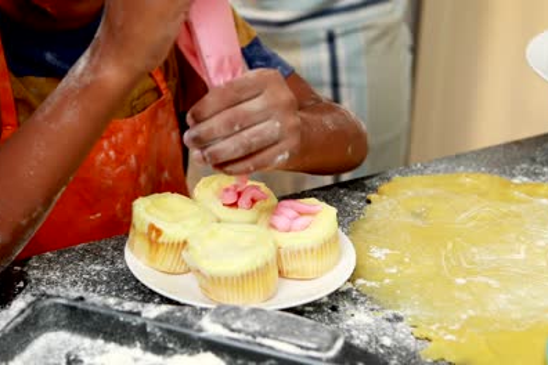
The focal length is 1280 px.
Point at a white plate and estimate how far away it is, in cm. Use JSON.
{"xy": [282, 293], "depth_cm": 107.6}
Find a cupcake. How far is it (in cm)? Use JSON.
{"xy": [234, 263], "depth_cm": 104.6}
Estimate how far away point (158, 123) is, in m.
1.328
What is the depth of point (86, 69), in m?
1.087
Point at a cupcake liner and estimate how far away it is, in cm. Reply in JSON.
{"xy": [241, 285], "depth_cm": 105.0}
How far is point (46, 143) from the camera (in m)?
1.089
